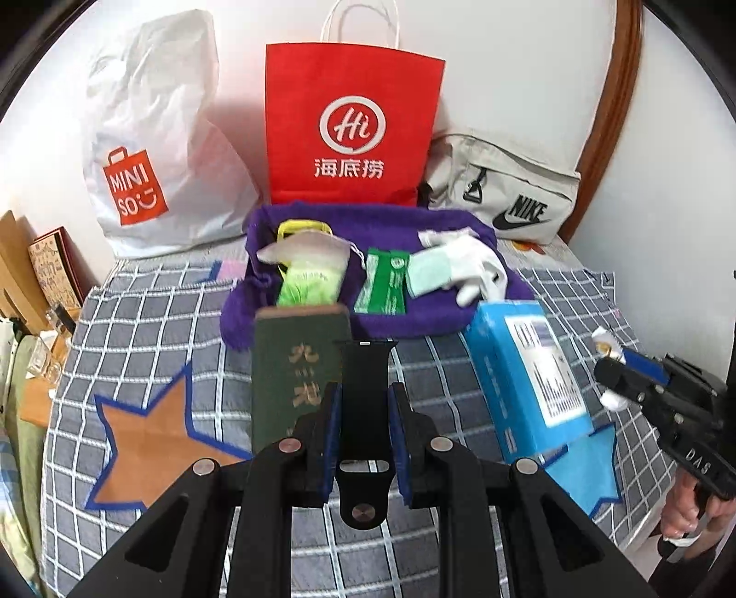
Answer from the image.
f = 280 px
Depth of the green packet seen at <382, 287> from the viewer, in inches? 12.6 in
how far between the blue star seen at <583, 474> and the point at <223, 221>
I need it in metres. 0.535 m
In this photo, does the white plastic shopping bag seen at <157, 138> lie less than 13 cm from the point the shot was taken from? no
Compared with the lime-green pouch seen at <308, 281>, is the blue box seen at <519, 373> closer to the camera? yes
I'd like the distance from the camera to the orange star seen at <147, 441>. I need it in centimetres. 18.2 cm
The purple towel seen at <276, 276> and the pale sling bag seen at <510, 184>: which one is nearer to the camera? the purple towel
